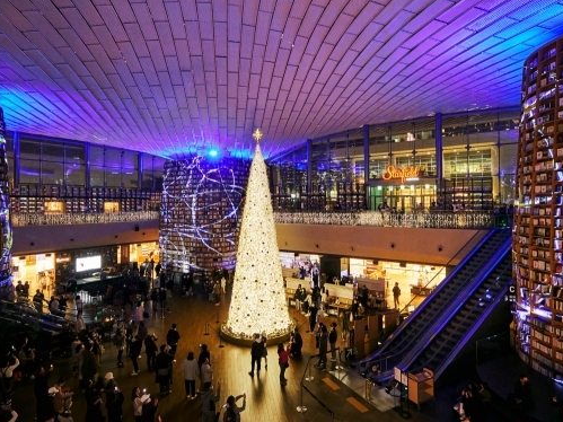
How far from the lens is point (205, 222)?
825 inches

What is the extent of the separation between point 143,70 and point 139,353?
6.86 m

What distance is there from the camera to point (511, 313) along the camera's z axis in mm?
9503

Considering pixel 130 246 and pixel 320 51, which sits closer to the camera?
pixel 320 51

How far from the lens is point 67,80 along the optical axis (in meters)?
10.2

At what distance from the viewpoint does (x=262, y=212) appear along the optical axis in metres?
10.9

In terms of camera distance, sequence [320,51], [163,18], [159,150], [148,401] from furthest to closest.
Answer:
[159,150] → [320,51] → [163,18] → [148,401]

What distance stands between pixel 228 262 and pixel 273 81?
13161 millimetres

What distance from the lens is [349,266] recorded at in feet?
59.8

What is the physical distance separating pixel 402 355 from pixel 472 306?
2.26 meters

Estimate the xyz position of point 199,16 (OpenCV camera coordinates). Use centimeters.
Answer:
(-157, -371, 712)

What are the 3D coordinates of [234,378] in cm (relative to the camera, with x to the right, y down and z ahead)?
(-105, 373, 853)

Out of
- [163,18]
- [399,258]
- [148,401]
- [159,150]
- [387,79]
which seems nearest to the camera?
[148,401]

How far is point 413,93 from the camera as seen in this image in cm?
1198

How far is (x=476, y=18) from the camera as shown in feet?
23.4

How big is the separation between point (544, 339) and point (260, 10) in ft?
29.1

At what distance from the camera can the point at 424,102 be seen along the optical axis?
13.3 m

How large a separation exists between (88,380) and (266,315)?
4.77 m

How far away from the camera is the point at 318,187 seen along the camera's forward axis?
2162 centimetres

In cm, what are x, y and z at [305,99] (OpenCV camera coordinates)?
(78, -363, 1222)

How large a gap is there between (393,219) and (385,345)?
6.25m

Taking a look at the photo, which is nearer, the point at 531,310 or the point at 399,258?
the point at 531,310

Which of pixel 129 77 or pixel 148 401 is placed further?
pixel 129 77
